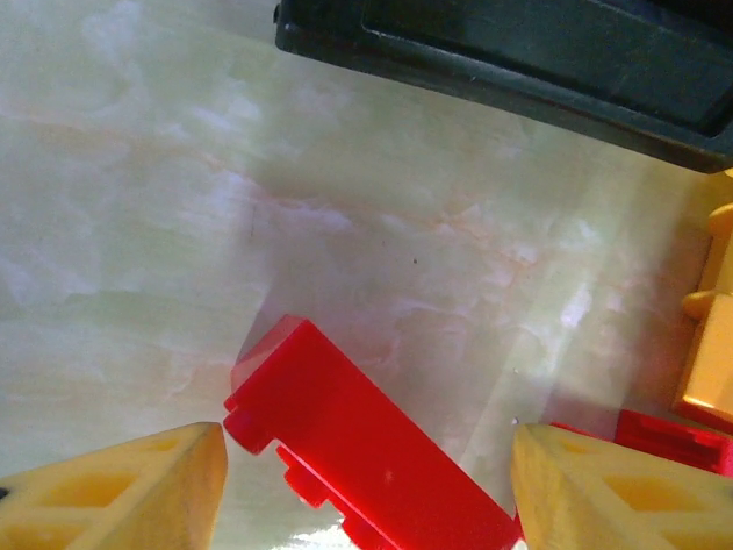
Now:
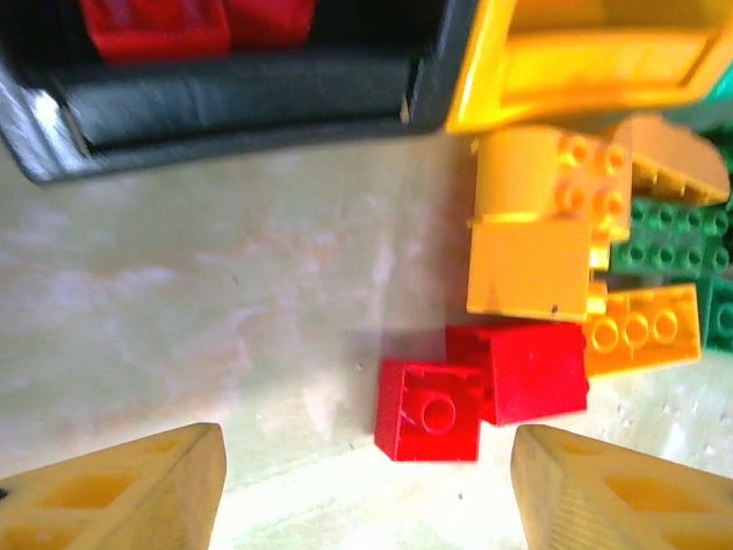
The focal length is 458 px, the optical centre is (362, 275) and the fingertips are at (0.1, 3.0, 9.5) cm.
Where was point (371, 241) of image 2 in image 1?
[571, 275]
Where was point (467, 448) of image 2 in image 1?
out of view
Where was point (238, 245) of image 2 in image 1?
[431, 221]
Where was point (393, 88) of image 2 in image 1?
[701, 95]
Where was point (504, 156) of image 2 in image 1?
out of view
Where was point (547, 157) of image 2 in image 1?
out of view
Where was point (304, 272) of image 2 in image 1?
[491, 282]
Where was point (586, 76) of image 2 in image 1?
out of view
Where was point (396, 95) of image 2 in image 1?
[697, 106]
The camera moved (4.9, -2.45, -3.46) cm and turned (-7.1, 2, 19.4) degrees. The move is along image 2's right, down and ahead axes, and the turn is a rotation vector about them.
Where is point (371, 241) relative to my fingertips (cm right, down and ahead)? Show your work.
Match in image 1: (571, 275)
Lens distortion: small
Corrected for the turn = (571, 275) rotated by (7.1, -2, -19.4) degrees = (534, 152)
Shift in x = 534 - 371 = 163 px
Pixels from centre = 534 - 362 = 172 px
Depth = (focal length × move right - pixels from centre × move ahead) / shift = (458 × 4.9 - 172 × (-3.46)) / 163 = (2244.2 - (-595.12)) / 163 = 2839.32 / 163 = 17.4 cm
Right of the camera = (x - centre x) × depth / focal length = (371 - 362) × 17.4 / 458 = 0.3 cm
Down from the camera = (y - centre y) × depth / focal length = (241 - 275) × 17.4 / 458 = -1.3 cm
Offset = (right, down, depth) - fingertips = (0.3, -1.3, 17.4) - (0.1, 3.0, 9.5) = (0.2, -4.3, 7.9) cm
Between the fingers? no
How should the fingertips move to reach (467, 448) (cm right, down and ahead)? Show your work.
Match in image 1: out of view, so can't triangulate
Depth by eye ≈ 15.6 cm
Right of the camera = (x - centre x) × depth / focal length = (467 - 362) × 15.6 / 458 = 3.6 cm
Down from the camera = (y - centre y) × depth / focal length = (448 - 275) × 15.6 / 458 = 5.9 cm
Offset = (right, down, depth) - fingertips = (3.6, 5.9, 15.6) - (0.1, 3.0, 9.5) = (3.5, 2.9, 6.1) cm
Between the fingers? no
